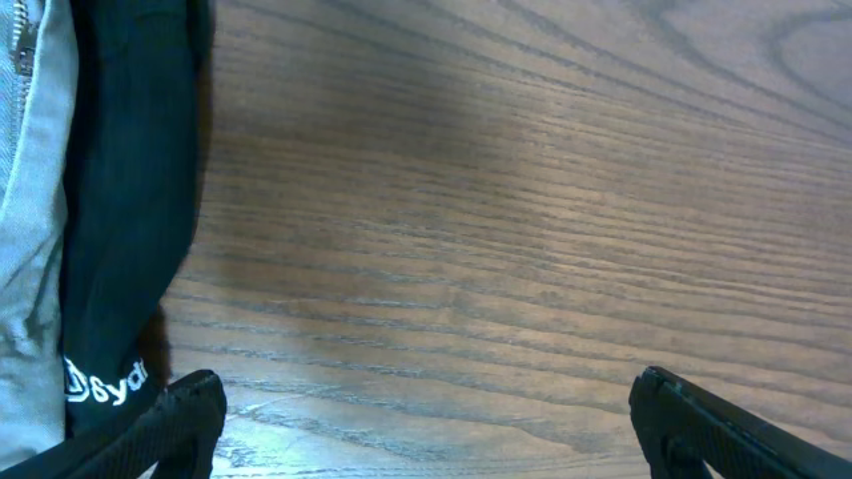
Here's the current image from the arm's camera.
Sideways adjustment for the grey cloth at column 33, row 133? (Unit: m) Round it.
0.13 meters left.
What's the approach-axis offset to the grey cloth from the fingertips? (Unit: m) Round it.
Approximately 0.07 meters.
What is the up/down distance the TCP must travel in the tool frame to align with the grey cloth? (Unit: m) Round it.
0.04 meters up.
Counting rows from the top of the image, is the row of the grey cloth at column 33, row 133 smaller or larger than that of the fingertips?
Smaller.
